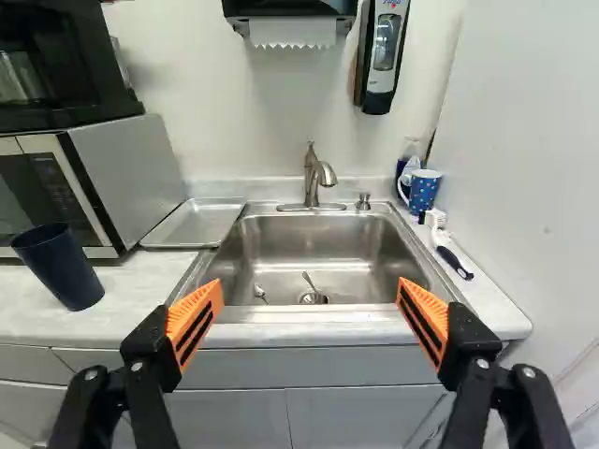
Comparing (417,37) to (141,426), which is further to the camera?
(417,37)

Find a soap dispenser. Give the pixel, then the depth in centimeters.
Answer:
(383,50), 56.2 centimeters

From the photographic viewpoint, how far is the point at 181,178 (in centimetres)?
76.9

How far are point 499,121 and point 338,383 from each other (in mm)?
643

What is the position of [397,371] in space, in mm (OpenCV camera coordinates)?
(177, 273, 435)

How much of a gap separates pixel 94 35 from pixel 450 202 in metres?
0.948

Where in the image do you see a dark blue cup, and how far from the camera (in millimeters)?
(63, 269), 378 millimeters

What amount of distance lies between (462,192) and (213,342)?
2.199 ft

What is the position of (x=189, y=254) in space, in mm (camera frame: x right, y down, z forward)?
(-301, 54, 566)

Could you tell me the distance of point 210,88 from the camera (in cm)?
68.0

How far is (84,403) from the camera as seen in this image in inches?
3.40

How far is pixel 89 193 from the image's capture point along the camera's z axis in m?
0.439

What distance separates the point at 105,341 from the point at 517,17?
0.979 m

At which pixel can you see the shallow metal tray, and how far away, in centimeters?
(195,225), 67.5 centimeters

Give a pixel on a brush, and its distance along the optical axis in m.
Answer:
(452, 259), 0.507 m

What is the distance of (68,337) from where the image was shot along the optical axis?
38.4 centimetres

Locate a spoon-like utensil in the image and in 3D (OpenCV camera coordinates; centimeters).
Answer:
[309,282], at (0.6, 16.5, 76.1)

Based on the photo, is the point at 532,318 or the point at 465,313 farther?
the point at 532,318

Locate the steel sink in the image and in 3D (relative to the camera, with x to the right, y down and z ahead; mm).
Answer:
[313,244], at (20, 38, 784)

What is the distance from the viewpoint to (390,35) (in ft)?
1.788

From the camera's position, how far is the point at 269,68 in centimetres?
65.6

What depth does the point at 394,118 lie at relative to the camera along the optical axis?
0.725 metres

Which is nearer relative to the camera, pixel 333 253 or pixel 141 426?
pixel 141 426
